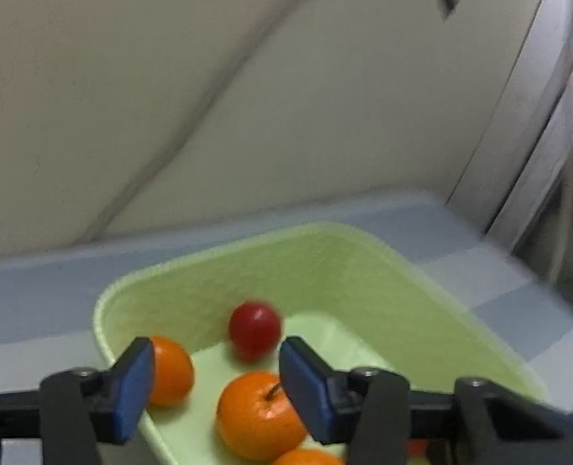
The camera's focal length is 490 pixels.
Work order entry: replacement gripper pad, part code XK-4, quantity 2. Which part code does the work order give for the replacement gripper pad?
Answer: The work order gives the part code XK-4.
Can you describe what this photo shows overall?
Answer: A light green container holds several round orange items that look like citrus fruit, along with a round red one. Dark gripper fingers with blue pads reach in from the bottom of the view. Behind the container is a plain, pale wall or panel.
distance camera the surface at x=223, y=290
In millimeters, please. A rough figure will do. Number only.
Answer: 245
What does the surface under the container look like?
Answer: It has wide bands of blue-grey and a paler grey.
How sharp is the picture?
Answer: The picture is rather soft and blurry, with little fine detail.
